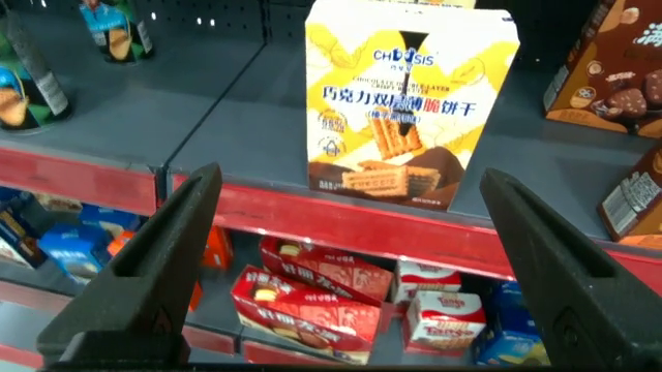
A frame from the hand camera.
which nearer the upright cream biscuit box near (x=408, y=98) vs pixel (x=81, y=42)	The upright cream biscuit box near (x=408, y=98).
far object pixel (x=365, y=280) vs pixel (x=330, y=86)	Pixel (x=365, y=280).
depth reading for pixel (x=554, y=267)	8 cm.
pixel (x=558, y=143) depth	33 cm.
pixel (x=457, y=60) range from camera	18 cm.
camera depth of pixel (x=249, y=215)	29 cm.
